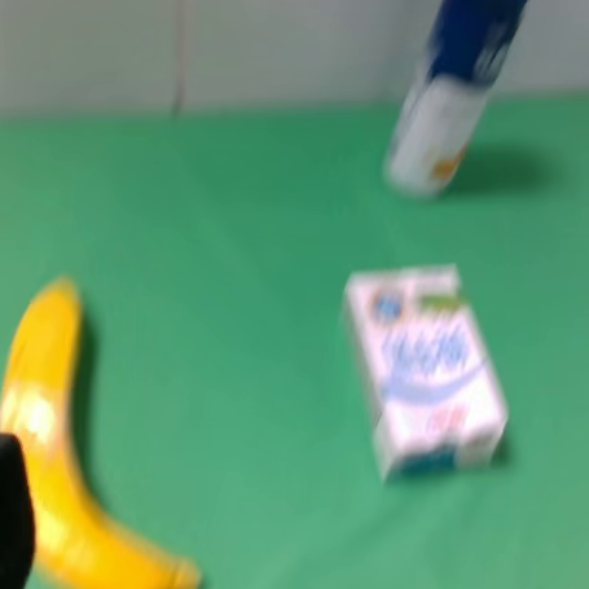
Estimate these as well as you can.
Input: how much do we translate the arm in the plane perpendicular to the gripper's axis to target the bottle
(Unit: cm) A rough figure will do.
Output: 7 cm to the right and 1 cm up in the tool frame.
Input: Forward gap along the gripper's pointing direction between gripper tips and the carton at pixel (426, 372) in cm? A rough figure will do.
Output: Still 24 cm.
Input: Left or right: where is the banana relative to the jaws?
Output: For the banana, it's left.
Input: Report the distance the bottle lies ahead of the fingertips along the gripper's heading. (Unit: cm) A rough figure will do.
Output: About 35 cm.
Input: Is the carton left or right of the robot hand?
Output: Looks like right.
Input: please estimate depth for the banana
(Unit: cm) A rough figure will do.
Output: The banana sits about 35 cm away.
